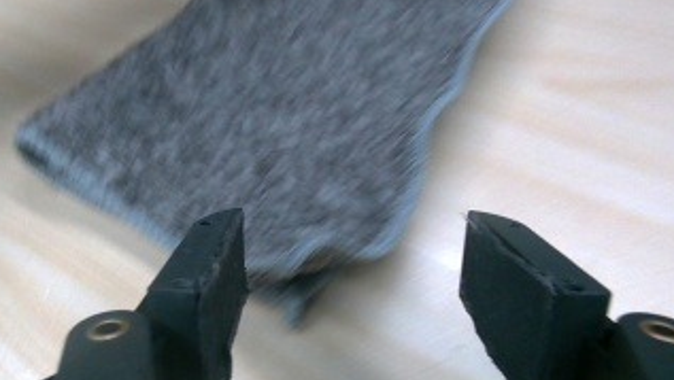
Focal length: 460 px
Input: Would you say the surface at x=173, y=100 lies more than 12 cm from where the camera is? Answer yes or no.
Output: Yes
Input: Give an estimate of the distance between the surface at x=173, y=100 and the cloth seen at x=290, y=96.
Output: Close to 5 cm.
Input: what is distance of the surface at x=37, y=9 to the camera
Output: 25 cm, roughly.
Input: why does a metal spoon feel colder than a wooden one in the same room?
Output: Metal conducts heat away from your hand faster than wood does.
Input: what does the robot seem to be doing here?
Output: handling a cloth
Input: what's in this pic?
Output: A dark grey cloth with light blue edging lies on a pale wood-grain surface, with two black gripper fingers in front of it.
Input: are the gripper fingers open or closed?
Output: open
